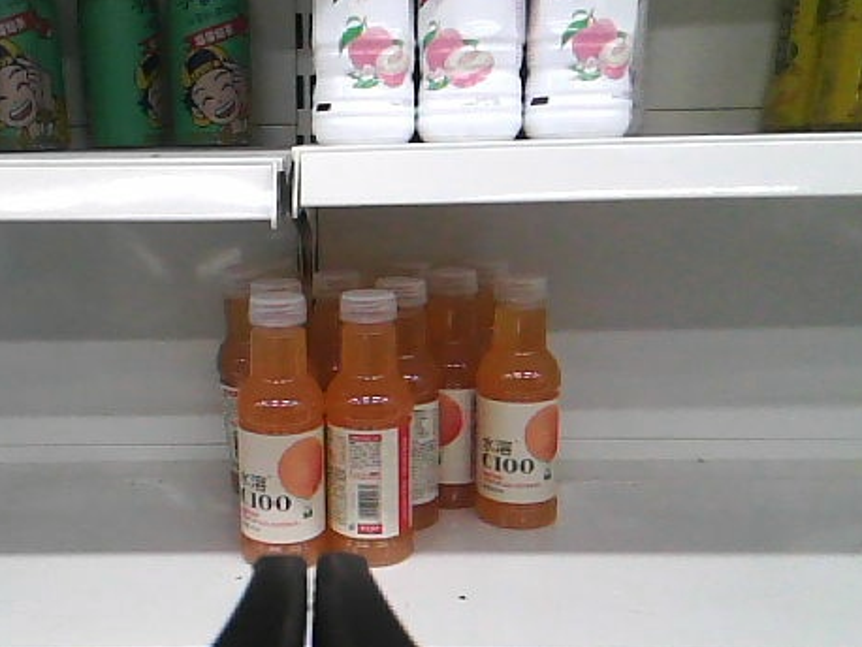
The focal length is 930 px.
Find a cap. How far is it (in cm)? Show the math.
Position in the image: (373, 305)
Edge pixels: (341, 306), (396, 306)
Span in pixels = 396 - 341 = 55 px
True span: about 3.8 cm
Distance = focal length * true span / span in pixels = 930 * 3.8 / 55 = 64.3 cm
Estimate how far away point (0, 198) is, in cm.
48.7
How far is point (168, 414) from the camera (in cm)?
88.9
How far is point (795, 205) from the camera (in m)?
0.813
